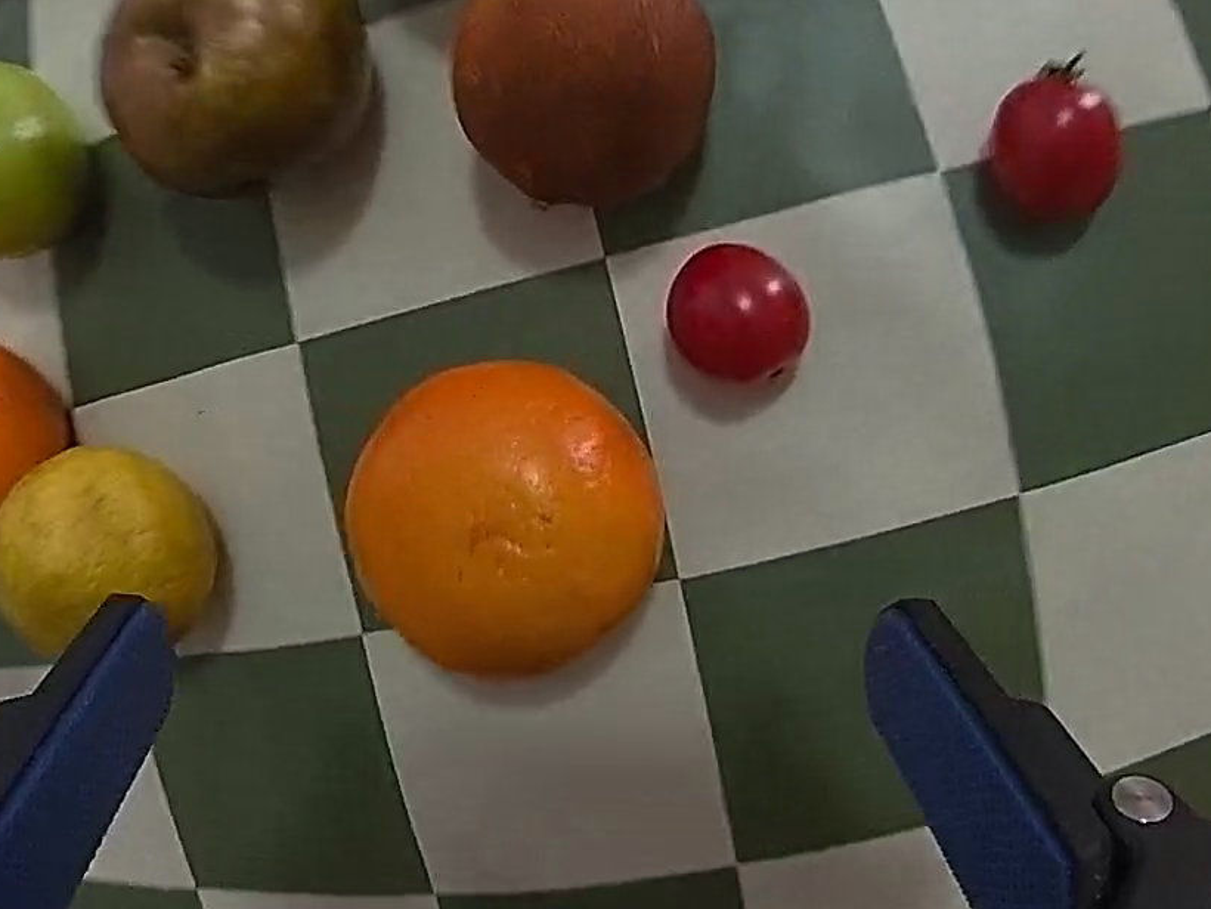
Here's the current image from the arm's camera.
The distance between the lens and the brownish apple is 8 inches.
